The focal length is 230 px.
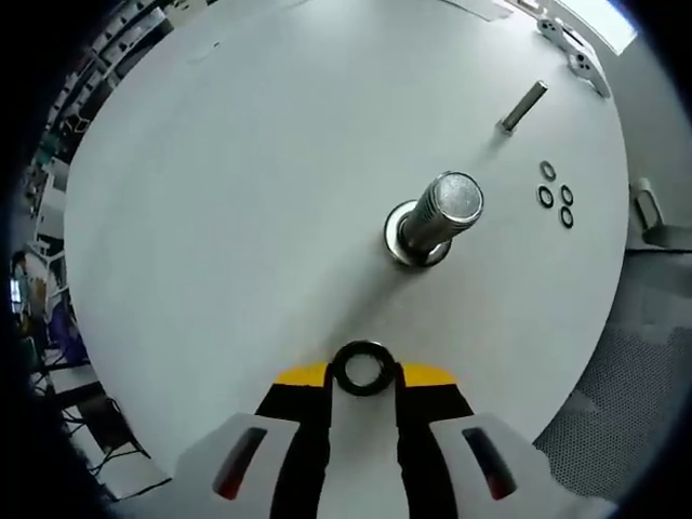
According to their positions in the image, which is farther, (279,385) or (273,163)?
(273,163)

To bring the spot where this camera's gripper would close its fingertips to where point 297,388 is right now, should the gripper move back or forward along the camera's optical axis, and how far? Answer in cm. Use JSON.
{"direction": "back", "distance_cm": 4.6}

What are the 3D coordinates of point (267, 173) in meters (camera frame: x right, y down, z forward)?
(-0.061, -0.059, 0.135)

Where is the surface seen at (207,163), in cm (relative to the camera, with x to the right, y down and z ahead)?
(-12.0, -7.8, 13.8)

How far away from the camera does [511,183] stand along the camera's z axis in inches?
5.19

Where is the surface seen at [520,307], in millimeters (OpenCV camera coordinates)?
(107, 30, 124)

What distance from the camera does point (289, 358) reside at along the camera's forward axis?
0.12 meters

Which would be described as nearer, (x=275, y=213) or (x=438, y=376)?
(x=438, y=376)

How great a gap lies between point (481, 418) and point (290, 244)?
12.7cm

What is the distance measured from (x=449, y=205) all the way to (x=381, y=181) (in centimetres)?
7.8

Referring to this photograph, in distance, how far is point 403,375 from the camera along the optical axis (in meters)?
0.09

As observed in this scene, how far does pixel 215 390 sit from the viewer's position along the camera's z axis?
122 millimetres

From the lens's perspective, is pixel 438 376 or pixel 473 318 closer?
pixel 438 376

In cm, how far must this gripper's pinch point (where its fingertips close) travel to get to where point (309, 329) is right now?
2.9

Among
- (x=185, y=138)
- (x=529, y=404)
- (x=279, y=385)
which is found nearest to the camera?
(x=279, y=385)

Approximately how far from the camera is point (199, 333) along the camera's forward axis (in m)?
0.13

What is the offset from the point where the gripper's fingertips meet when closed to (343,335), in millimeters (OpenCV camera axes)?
(-7, -9, 1)

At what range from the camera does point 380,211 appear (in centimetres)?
13.1

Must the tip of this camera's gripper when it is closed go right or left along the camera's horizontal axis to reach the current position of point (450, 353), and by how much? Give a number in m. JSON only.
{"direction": "right", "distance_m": 0.057}

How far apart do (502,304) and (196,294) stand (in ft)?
0.67

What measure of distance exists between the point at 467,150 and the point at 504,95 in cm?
10.1

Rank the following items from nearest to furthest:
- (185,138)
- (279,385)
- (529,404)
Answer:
(279,385), (529,404), (185,138)

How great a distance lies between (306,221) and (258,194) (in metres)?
0.04

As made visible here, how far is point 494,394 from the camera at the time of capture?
4.67 inches

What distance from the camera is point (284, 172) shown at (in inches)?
5.30

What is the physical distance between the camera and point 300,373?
0.09 m

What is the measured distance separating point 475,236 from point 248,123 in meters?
0.18
